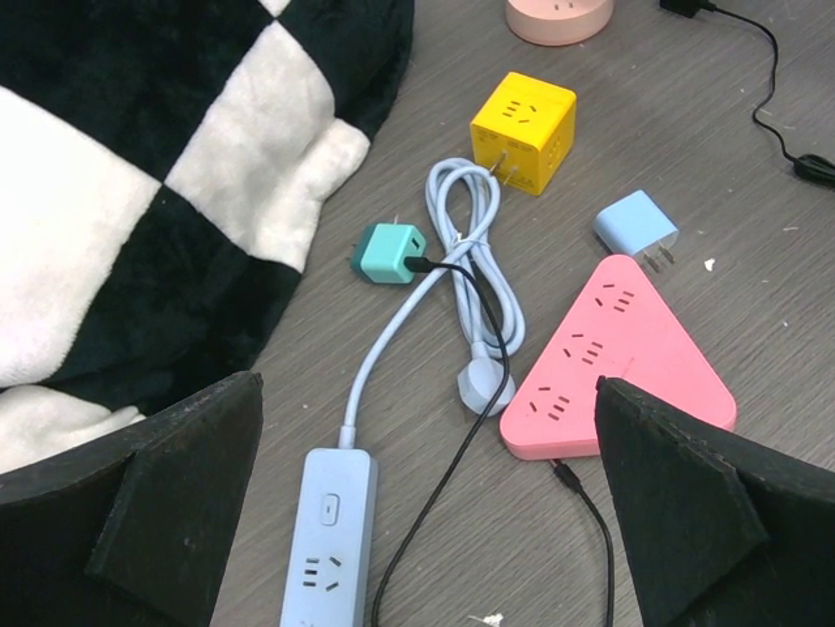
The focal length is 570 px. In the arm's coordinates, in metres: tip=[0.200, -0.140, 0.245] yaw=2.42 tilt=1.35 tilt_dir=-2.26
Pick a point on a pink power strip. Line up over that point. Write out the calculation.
Pink power strip: pixel (619, 338)
Where the gripper would land: (494, 512)
Gap right in the image ≈ 0.086 m
Gap up in the image ≈ 0.097 m
Image right, in the arm's axes = (cos(yaw), sin(yaw)) = (cos(2.42), sin(2.42)) = (-0.751, 0.661)
Image up, in the arm's axes = (-sin(yaw), cos(yaw)) = (-0.661, -0.751)
Move = gap right × image right + gap up × image up = 0.086 × (-0.751, 0.661) + 0.097 × (-0.661, -0.751) = (-0.129, -0.016) m
Target = tip + move = (0.200, -0.140) + (-0.129, -0.016) = (0.071, -0.156) m
Length of the move = √((-0.129)² + (-0.016)²) = 0.130 m
Lined up to begin with (within 0.02 m)? 0.130 ≥ 0.02, so no
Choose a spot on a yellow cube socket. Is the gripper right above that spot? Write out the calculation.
Yellow cube socket: pixel (523, 124)
Where the gripper would land: (494, 512)
Gap right in the image ≈ 0.039 m
Gap up in the image ≈ 0.257 m
Image right, in the arm's axes = (cos(yaw), sin(yaw)) = (cos(2.42), sin(2.42)) = (-0.751, 0.661)
Image up, in the arm's axes = (-sin(yaw), cos(yaw)) = (-0.661, -0.751)
Move = gap right × image right + gap up × image up = 0.039 × (-0.751, 0.661) + 0.257 × (-0.661, -0.751) = (-0.199, -0.167) m
Target = tip + move = (0.200, -0.140) + (-0.199, -0.167) = (0.001, -0.307) m
Length of the move = √((-0.199)² + (-0.167)²) = 0.260 m
Lined up (within 0.02 m)? 0.260 ≥ 0.02, so no
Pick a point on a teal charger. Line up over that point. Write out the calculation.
Teal charger: pixel (393, 242)
Where the gripper would land: (494, 512)
Gap right in the image ≈ -0.063 m
Gap up in the image ≈ 0.186 m
Image right, in the arm's axes = (cos(yaw), sin(yaw)) = (cos(2.42), sin(2.42)) = (-0.751, 0.661)
Image up, in the arm's axes = (-sin(yaw), cos(yaw)) = (-0.661, -0.751)
Move = gap right × image right + gap up × image up = -0.063 × (-0.751, 0.661) + 0.186 × (-0.661, -0.751) = (-0.076, -0.181) m
Target = tip + move = (0.200, -0.140) + (-0.076, -0.181) = (0.124, -0.321) m
Length of the move = √((-0.076)² + (-0.181)²) = 0.196 m
Lined up to begin with (within 0.02 m)? 0.196 ≥ 0.02, so no
